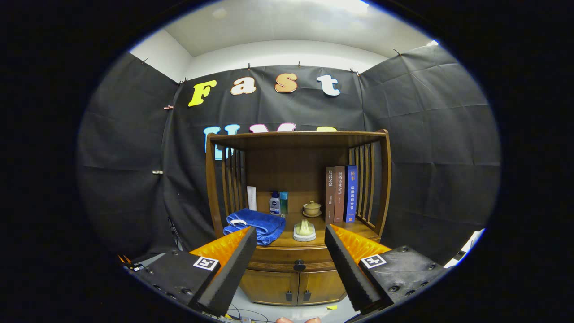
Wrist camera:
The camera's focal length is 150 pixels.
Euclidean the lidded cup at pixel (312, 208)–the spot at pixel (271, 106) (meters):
0.923
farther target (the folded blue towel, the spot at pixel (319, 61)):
spot at pixel (319, 61)
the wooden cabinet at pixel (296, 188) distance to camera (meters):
0.730
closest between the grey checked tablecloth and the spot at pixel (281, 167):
not in this picture
